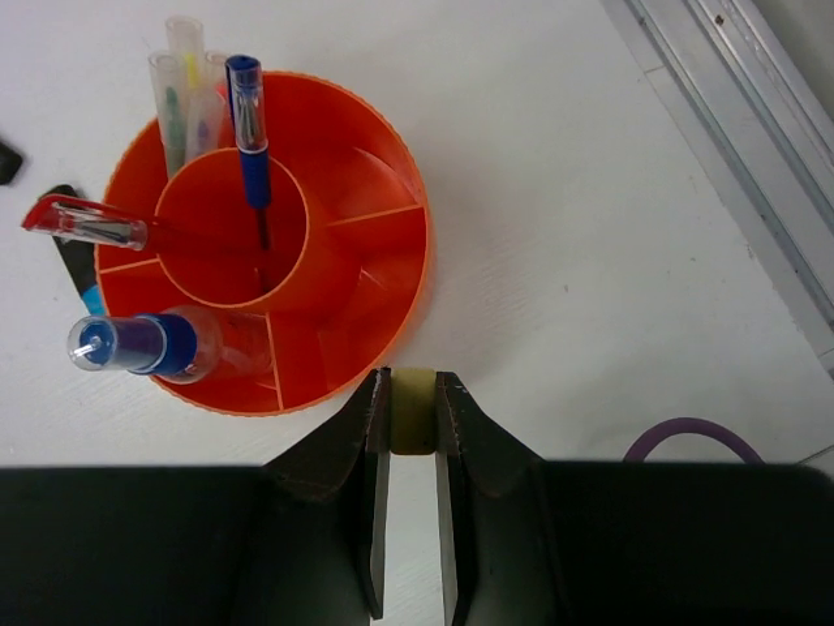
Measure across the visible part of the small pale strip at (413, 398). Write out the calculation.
Actual size ~ 2.2 cm
Edge pixels: (413, 368), (413, 454)
Size in the image = 454 - 368 = 86 px
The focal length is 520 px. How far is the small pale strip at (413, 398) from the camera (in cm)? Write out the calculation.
Depth = focal length * actual size / size in the image = 520 * 2.2 / 86 = 13.3 cm
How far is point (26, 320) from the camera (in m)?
0.325
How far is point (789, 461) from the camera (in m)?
0.277
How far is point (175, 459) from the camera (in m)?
0.309
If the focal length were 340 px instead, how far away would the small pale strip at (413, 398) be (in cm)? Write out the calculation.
Depth = focal length * actual size / size in the image = 340 * 2.2 / 86 = 8.7 cm
